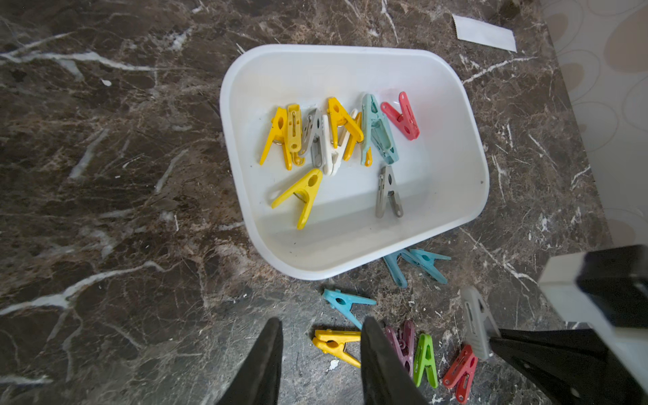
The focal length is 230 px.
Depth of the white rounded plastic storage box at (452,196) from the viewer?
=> That's 25.8 cm.
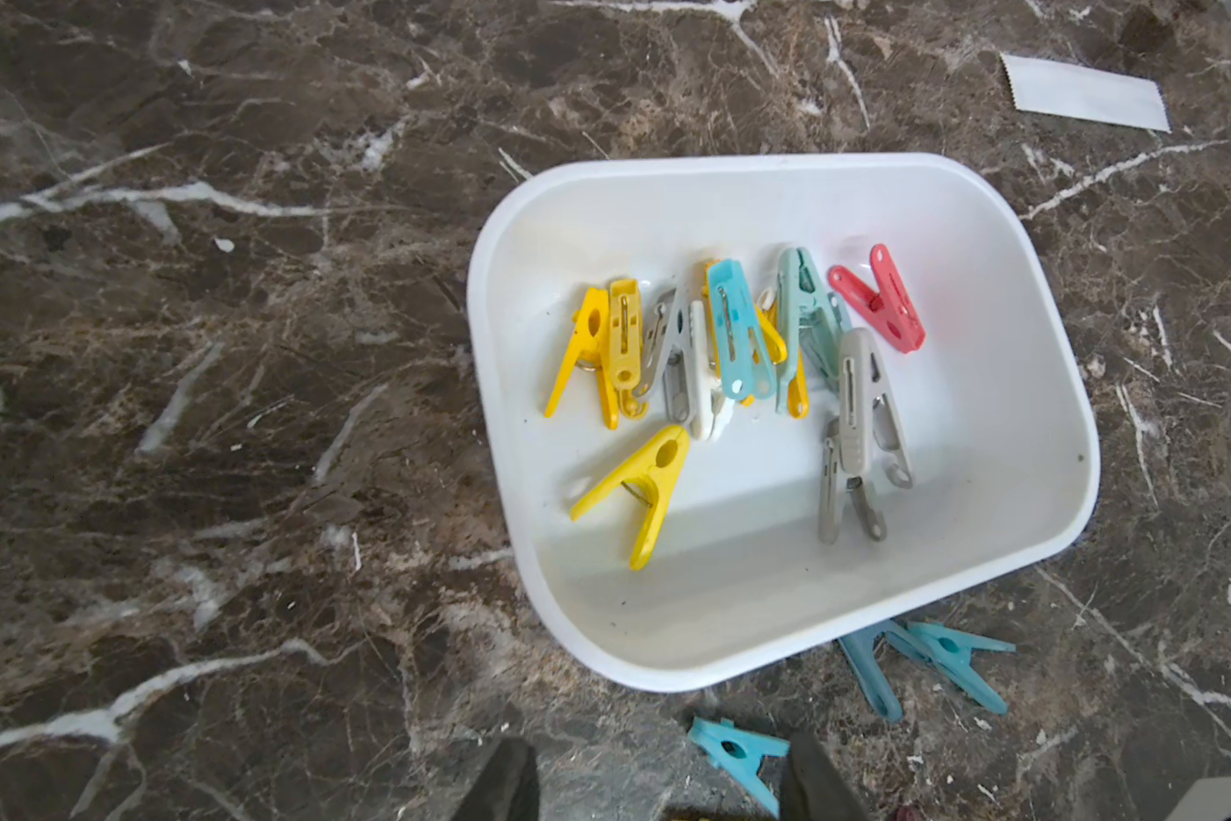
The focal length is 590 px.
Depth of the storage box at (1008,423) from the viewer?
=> That's 27.9 cm.
